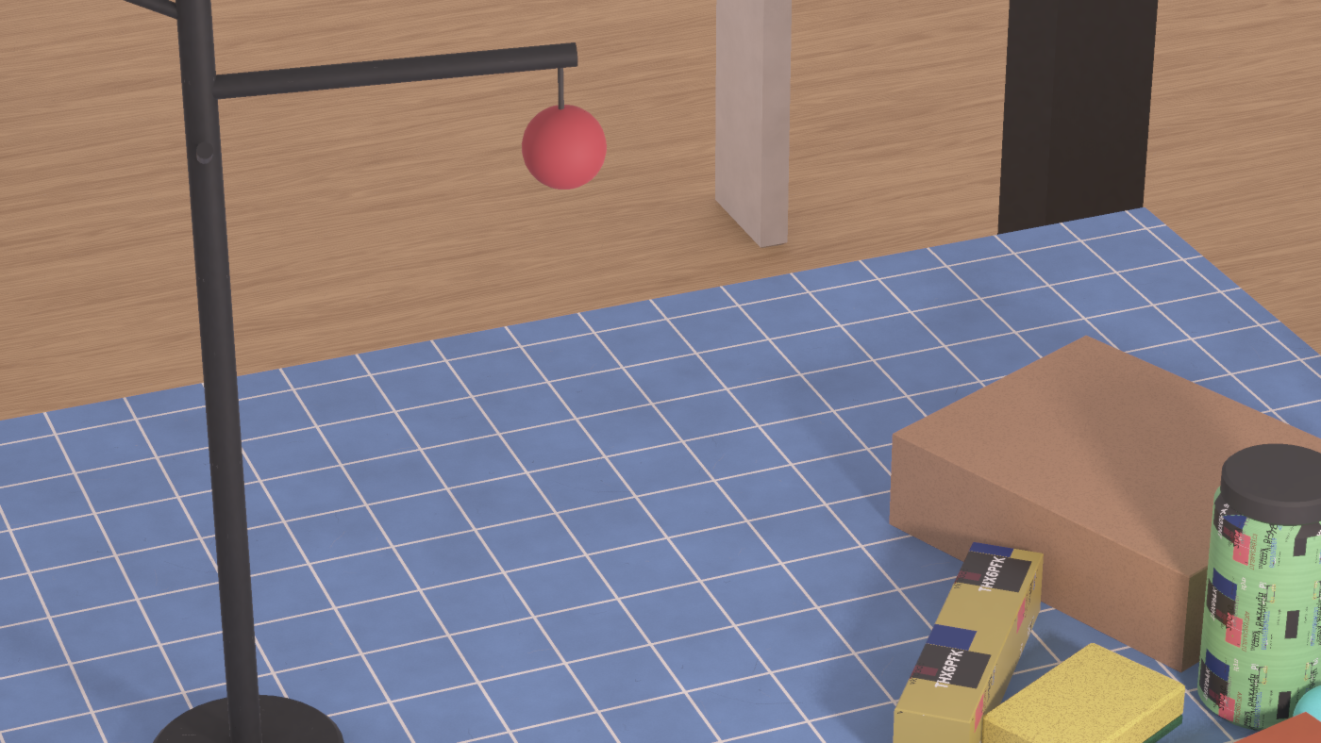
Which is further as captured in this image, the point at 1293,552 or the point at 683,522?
the point at 683,522

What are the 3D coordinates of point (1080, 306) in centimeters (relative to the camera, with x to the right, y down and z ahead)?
(28.7, -4.4, 237.2)

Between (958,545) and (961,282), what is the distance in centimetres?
36.4

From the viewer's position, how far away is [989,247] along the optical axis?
2451 mm

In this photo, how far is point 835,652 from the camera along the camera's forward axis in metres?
1.998

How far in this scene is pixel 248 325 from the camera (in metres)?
4.054

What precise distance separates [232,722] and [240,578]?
0.306ft

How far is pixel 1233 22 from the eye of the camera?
4.837 metres

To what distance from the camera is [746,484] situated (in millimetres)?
2165

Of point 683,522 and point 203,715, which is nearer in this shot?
point 203,715

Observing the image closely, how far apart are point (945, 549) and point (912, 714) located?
23.2cm

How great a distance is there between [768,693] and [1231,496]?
28.6cm

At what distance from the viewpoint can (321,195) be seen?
14.297ft

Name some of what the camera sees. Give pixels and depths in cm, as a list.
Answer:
- jar (1263,586): 187.8 cm

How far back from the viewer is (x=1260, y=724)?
1.920m

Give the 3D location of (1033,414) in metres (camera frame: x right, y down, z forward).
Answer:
(0.227, 0.026, 2.110)

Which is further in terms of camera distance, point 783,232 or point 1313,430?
point 783,232

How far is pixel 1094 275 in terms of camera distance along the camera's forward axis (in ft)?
7.916
